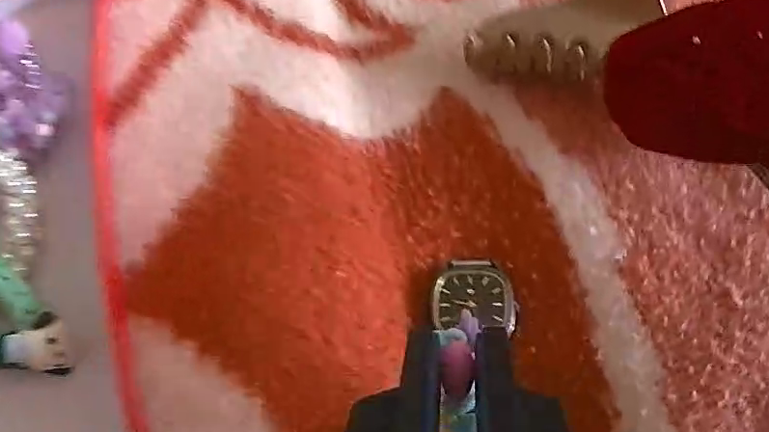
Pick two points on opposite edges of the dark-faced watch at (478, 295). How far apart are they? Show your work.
True span ≈ 3.0 cm
Edges: (432, 292), (515, 298)
Span in the image = √((515 − 432)² + (298 − 292)²) = 83 px
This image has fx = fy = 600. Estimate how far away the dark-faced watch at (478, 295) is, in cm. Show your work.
Distance = focal length × true span ÷ span in the image = 600 × 3.0 ÷ 83 = 21.7 cm
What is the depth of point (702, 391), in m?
0.183
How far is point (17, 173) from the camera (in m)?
0.161
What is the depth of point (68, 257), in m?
0.166
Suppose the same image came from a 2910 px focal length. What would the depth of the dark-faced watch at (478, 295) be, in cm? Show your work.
Distance = focal length × true span ÷ span in the image = 2910 × 3.0 ÷ 83 = 105.2 cm
